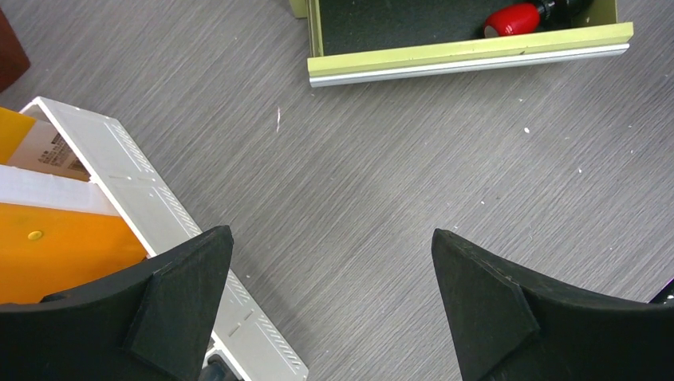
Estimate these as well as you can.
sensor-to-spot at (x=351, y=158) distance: 34.0cm
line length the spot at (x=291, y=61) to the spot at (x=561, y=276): 33.4cm
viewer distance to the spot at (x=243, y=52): 35.0cm
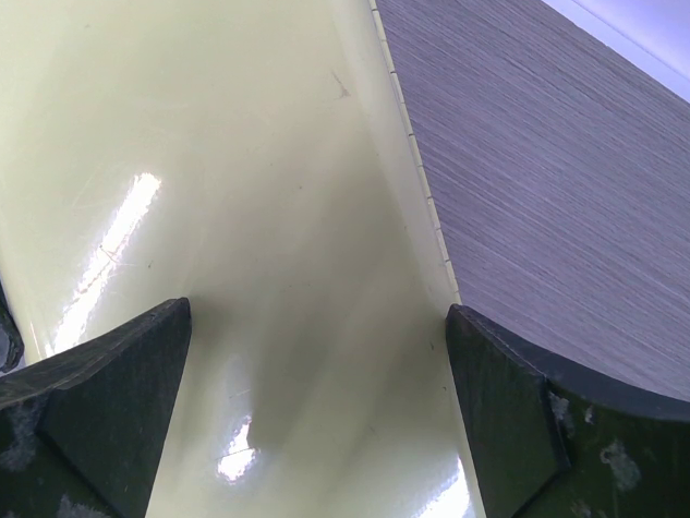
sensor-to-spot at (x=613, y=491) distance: 6.7cm
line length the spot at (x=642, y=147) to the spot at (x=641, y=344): 16.2cm
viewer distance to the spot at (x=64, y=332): 15.0cm
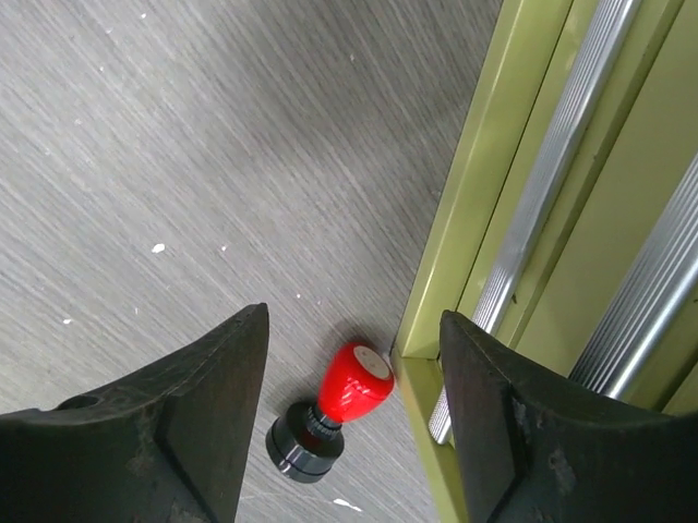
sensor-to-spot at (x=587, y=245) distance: 13.2cm
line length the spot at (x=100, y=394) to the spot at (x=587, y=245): 12.4cm
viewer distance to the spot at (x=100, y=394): 8.0cm
